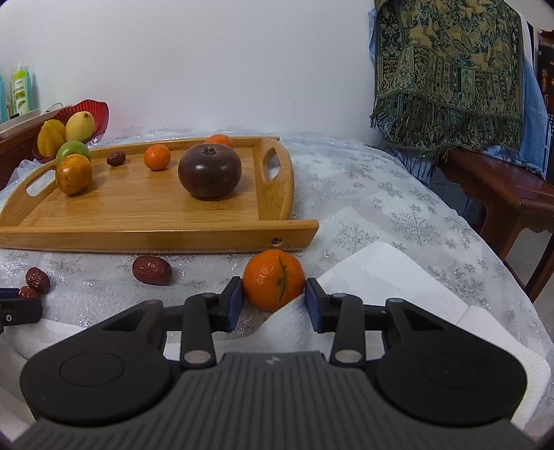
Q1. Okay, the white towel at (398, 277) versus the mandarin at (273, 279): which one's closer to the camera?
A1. The mandarin, I think.

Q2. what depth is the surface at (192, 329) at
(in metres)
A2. About 0.07 metres.

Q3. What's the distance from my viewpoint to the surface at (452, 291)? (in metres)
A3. About 0.18 metres.

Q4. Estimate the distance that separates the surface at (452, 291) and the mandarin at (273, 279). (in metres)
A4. It comes to 0.16 metres.

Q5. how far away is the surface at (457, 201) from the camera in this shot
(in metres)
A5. 0.74 metres or so.

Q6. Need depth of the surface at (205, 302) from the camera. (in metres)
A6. About 0.09 metres from the camera.

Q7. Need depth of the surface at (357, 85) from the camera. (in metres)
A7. Somewhere near 0.62 metres.

